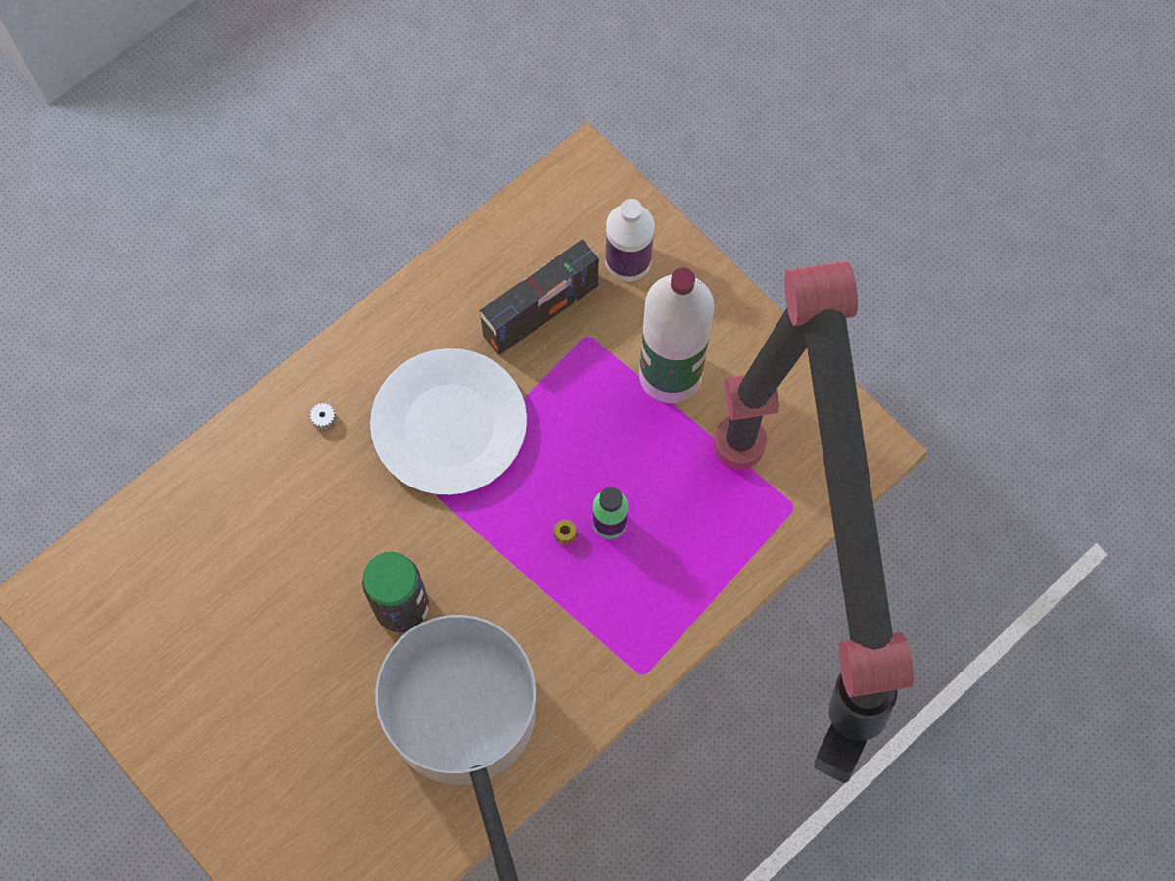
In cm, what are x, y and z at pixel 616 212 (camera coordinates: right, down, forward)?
(4.0, -31.3, 230.3)

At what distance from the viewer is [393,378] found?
233.4 cm

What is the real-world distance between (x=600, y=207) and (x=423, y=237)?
28.61 inches

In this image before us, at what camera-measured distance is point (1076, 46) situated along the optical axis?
10.645ft

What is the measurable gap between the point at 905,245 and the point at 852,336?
0.697 ft

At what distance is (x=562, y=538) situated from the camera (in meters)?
2.252

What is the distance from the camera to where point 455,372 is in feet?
7.707

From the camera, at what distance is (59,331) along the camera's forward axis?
3.034m

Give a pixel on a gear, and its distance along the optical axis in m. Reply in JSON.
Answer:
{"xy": [323, 417], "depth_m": 2.312}

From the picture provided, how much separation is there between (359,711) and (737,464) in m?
0.604

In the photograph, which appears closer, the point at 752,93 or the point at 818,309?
the point at 818,309

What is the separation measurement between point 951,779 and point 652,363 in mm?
986

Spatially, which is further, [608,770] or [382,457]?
[608,770]

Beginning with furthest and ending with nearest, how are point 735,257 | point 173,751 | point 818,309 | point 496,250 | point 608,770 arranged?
point 735,257 > point 608,770 > point 496,250 > point 173,751 > point 818,309

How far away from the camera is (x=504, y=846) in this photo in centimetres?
200.8

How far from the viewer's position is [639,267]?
2375 millimetres

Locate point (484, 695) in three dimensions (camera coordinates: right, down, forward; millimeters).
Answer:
(-135, 334, 2199)

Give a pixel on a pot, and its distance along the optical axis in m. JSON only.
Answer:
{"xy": [460, 710], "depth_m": 2.192}

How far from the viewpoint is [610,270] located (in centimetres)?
240.5
